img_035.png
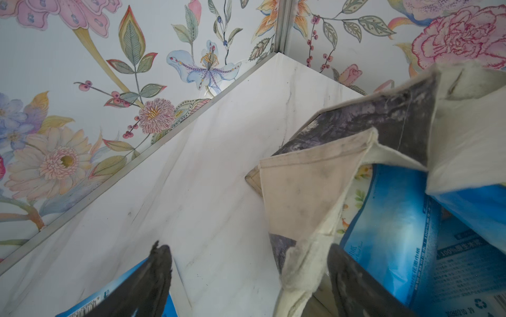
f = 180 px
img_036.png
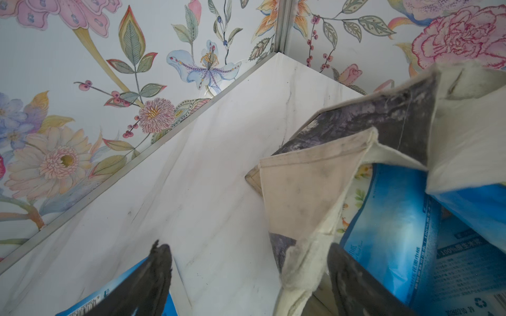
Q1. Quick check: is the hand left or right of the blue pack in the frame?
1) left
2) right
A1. 1)

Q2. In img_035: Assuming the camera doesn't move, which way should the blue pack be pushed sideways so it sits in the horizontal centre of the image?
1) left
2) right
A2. 1)

